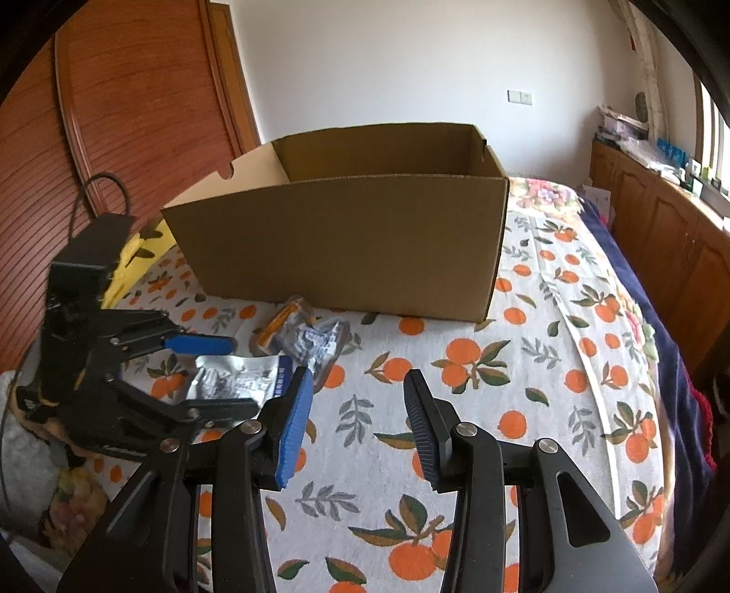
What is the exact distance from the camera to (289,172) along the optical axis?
0.40 metres

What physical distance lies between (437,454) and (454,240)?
0.442 feet

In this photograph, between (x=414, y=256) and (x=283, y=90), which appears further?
(x=283, y=90)

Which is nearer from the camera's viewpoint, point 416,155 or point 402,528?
point 402,528

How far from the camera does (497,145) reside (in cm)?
153.3

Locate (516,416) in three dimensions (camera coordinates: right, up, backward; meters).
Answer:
(0.105, -0.076, -0.153)

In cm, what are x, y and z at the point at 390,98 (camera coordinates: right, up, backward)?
(21.8, 137.1, -151.8)

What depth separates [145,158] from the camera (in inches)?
24.47

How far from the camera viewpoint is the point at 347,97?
1579 millimetres

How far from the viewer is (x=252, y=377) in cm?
18.2

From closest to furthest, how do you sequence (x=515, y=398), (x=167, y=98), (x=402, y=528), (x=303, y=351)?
(x=402, y=528) < (x=515, y=398) < (x=303, y=351) < (x=167, y=98)

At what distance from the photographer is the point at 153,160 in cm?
65.7

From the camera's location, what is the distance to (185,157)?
2.583ft

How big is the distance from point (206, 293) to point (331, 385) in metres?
0.20

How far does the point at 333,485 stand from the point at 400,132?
1.258 ft

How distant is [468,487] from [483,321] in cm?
18.2

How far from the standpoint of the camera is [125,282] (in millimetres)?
498
